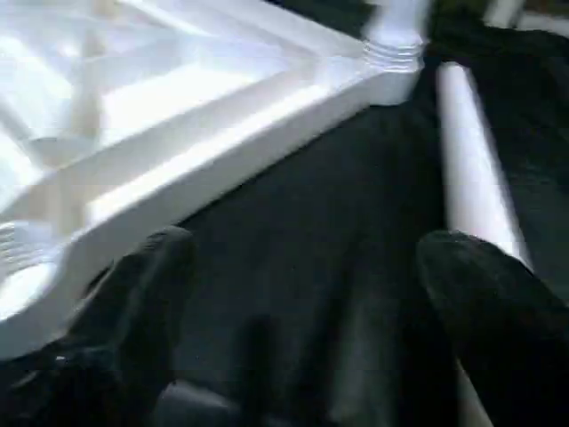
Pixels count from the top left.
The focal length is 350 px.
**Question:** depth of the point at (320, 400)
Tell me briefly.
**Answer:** Approximately 5.8 inches.

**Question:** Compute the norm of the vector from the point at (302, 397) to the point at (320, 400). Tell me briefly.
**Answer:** About 0.3 inches.

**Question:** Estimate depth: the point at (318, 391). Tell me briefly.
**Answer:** Estimated at 5.9 inches.

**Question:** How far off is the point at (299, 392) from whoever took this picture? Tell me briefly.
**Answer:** Maybe 5.9 inches.

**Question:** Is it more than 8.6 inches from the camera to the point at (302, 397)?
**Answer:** no

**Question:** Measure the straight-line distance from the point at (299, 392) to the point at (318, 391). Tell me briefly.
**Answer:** approx 0.3 inches

